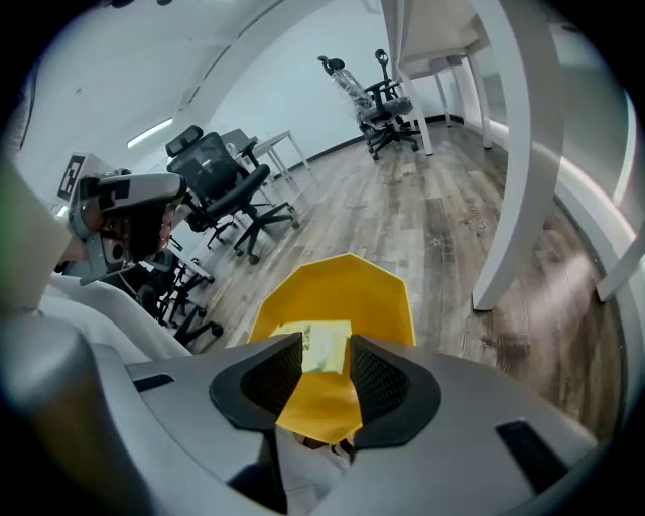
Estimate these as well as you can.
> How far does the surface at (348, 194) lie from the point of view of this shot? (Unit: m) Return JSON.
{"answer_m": 1.036}
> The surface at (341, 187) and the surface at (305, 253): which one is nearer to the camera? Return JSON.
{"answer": "surface at (305, 253)"}
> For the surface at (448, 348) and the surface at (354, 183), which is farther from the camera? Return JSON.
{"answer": "surface at (354, 183)"}
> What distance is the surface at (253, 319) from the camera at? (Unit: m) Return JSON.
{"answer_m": 0.659}
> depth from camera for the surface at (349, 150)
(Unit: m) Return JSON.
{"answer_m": 2.131}
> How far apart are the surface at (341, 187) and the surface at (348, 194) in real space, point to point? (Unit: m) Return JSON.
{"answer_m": 0.190}
